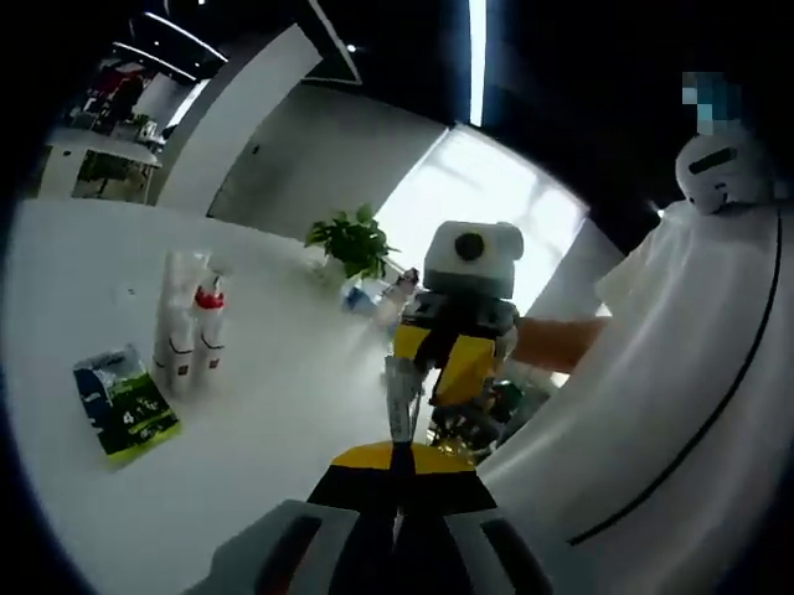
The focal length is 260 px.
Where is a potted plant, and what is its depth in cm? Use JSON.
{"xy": [351, 238], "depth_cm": 101.4}
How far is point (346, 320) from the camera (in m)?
0.864
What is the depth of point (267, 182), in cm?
240.0
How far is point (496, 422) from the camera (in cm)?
157.7
